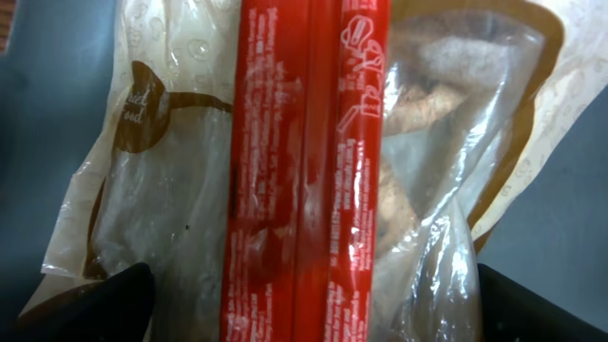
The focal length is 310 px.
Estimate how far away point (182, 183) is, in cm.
8.4
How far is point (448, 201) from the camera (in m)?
0.078
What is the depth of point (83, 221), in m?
0.086
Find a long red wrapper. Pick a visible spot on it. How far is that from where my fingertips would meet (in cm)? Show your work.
Where the fingertips would meet: at (301, 281), depth ≈ 9.5 cm
Long red wrapper: at (307, 128), depth ≈ 6.0 cm
Forward = object depth − fingertip depth = 6.0 − 9.5 = -3.5 cm
Right of the fingertips ≈ 0.1 cm
Down from the fingertips ≈ -4.2 cm
Distance = √(forward² + right² + down²) = √((-3.5)² + 0.1² + (-4.2)²) = 5.5 cm
